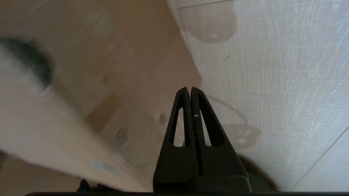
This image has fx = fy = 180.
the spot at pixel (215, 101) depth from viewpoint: 31.3 cm
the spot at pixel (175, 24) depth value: 21.1 cm
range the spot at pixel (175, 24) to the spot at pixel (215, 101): 15.6 cm
